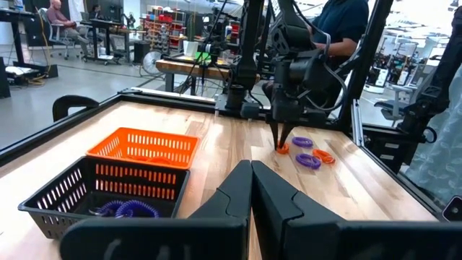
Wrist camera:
Would a gripper starting at the right edge of the image have less or more risk of hitting the purple coil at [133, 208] than one at the left edge?
Answer: less
Assuming grippers parked at each side edge of the image and the closer one picks things up, will the right gripper pick up the purple coil?
Answer: no
